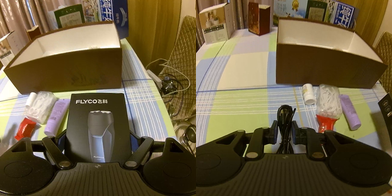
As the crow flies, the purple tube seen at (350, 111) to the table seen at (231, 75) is 14 inches.
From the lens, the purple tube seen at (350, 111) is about 10 inches away.
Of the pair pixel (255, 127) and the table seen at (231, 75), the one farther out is the table seen at (231, 75).
